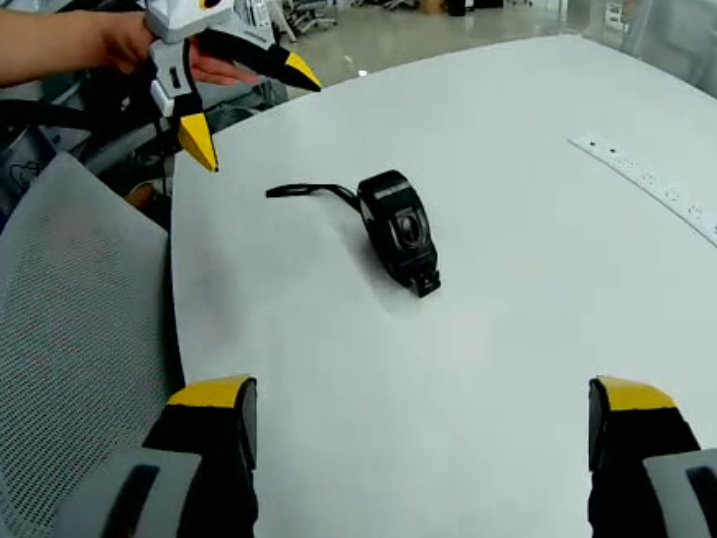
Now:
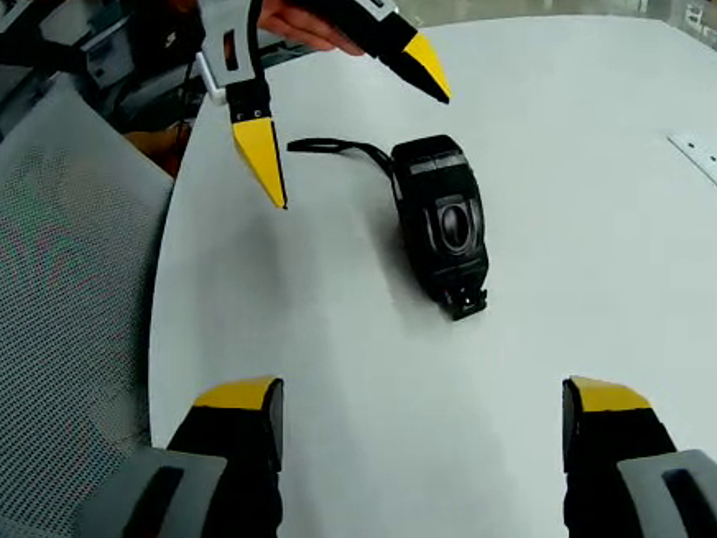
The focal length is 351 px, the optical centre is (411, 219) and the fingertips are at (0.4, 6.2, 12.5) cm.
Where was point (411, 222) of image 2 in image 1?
[378, 234]
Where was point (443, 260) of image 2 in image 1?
[405, 254]
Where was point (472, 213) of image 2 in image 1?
[420, 219]
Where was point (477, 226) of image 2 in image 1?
[425, 228]
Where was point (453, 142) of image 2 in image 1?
[400, 174]
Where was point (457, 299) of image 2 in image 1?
[419, 281]
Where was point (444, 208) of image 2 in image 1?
[401, 217]
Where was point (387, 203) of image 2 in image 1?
[357, 226]
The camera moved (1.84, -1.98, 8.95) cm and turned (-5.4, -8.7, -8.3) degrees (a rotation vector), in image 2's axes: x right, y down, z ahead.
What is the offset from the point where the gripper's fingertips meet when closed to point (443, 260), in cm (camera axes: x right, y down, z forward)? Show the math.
Match in image 1: (405, 254)
Lens distortion: small
Corrected for the turn = (405, 254) rotated by (5.4, 8.7, 8.3) degrees = (456, 224)
Parallax in y = 224 − 260 = -36 px
Pixels from centre = 224 − 219 = 5 px
Depth = (focal length × move down − pixels from centre × move ahead) ÷ parallax = (351 × (-1.98) − 5 × 8.95) ÷ (-36) = (-694.98 − 44.75) ÷ (-36) = -739.73 ÷ (-36) = 20.5 cm
Right of the camera = (x − centre x) × depth ÷ focal length = (443 − 411) × 20.5 ÷ 351 = 1.9 cm
Down from the camera = (y − centre y) × depth ÷ focal length = (260 − 219) × 20.5 ÷ 351 = 2.4 cm
From the fingertips = (right, down, depth) − fingertips = (1.9, 2.4, 20.5) − (0.4, 6.2, 12.5) = (1.5, -3.8, 8.0) cm
Would the fingertips close on that exact spot? no
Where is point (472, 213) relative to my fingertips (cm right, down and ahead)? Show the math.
Match in image 1: (420, 219)
Lens distortion: small
Corrected for the turn = (420, 219) rotated by (5.4, 8.7, 8.3) degrees = (476, 191)
Parallax in y = 191 − 213 = -22 px
Pixels from centre = 191 − 219 = -28 px
Depth = (focal length × move down − pixels from centre × move ahead) ÷ parallax = (351 × (-1.98) − (-28) × 8.95) ÷ (-22) = (-694.98 − (-250.6)) ÷ (-22) = -444.38 ÷ (-22) = 20.2 cm
Right of the camera = (x − centre x) × depth ÷ focal length = (472 − 411) × 20.2 ÷ 351 = 3.5 cm
Down from the camera = (y − centre y) × depth ÷ focal length = (213 − 219) × 20.2 ÷ 351 = -0.3 cm
From the fingertips = (right, down, depth) − fingertips = (3.5, -0.3, 20.2) − (0.4, 6.2, 12.5) = (3.1, -6.5, 7.7) cm
Would the fingertips close on that exact spot? no
